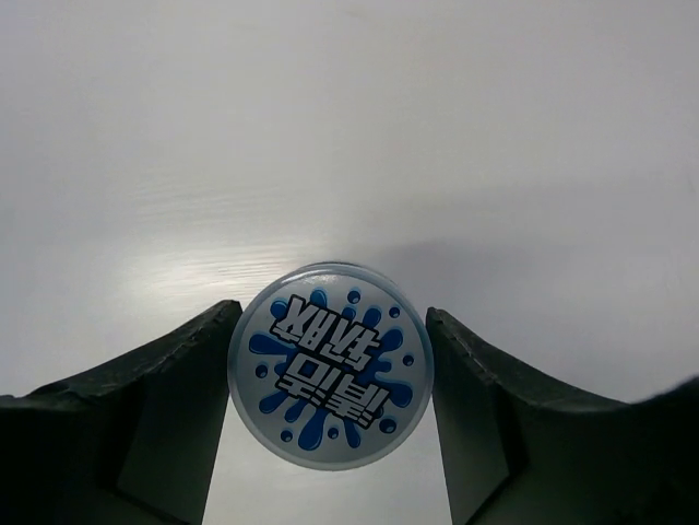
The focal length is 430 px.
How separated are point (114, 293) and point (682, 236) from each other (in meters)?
0.412

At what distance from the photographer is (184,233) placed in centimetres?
30.7

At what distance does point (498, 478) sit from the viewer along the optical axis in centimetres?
7.3

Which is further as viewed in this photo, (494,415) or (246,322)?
(246,322)

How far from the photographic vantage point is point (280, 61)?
0.303 metres

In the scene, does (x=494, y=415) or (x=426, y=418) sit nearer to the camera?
(x=494, y=415)

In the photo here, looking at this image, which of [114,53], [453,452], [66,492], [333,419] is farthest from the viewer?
[114,53]

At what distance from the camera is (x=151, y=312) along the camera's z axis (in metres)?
0.308

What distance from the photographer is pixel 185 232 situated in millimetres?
307

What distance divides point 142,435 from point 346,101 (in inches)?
10.68

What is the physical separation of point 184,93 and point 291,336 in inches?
9.79

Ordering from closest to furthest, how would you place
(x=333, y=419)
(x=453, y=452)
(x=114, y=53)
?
(x=453, y=452) < (x=333, y=419) < (x=114, y=53)

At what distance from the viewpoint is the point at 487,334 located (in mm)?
308

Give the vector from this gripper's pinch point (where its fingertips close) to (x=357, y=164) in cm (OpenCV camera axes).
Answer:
(1.2, -8.9, 15.5)

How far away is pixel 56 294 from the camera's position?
308 mm

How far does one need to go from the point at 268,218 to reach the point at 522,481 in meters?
0.264

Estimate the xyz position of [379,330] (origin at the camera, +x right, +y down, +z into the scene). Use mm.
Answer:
(9, 19, 126)

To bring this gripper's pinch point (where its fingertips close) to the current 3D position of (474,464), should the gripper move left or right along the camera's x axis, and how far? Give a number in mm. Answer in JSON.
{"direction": "right", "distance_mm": 32}

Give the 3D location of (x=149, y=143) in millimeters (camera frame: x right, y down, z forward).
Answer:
(-143, -88, 305)

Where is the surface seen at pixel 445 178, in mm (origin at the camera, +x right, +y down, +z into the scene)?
(68, -62, 305)

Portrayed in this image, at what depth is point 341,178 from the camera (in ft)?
1.001

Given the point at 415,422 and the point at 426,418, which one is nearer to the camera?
the point at 415,422

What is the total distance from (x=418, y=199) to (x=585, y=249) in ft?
0.412

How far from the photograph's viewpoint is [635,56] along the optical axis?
0.302 metres

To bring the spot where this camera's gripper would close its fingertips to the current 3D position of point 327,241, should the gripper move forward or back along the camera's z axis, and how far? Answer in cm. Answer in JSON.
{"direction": "forward", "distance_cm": 15.7}

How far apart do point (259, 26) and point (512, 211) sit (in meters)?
0.223

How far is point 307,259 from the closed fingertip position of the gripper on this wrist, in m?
0.161
